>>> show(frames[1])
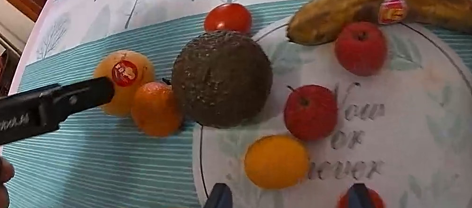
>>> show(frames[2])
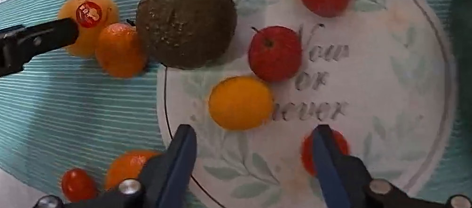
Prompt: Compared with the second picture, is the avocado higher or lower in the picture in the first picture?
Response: Lower

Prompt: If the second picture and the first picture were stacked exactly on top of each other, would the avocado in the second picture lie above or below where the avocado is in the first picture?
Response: Above

